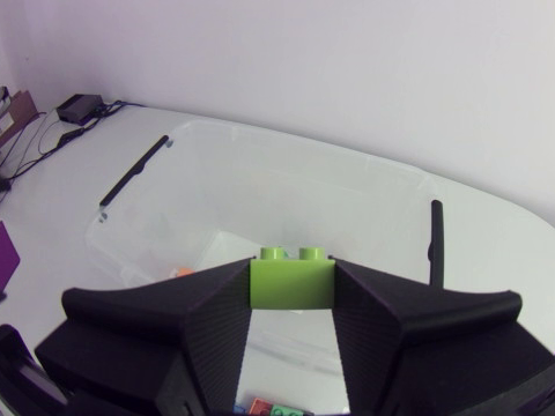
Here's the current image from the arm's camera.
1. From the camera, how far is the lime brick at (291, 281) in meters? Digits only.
0.093
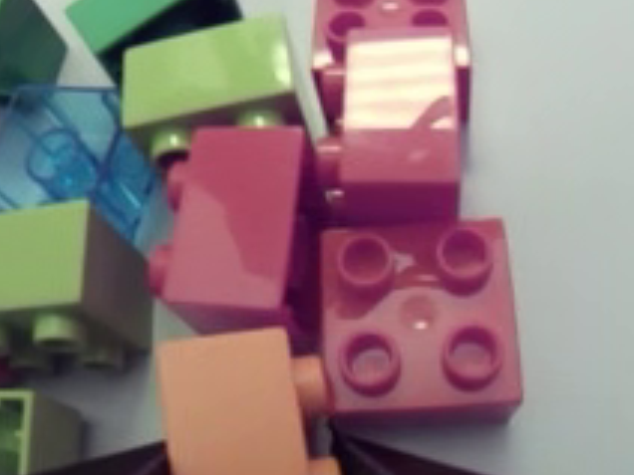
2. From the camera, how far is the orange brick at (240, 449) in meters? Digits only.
0.089
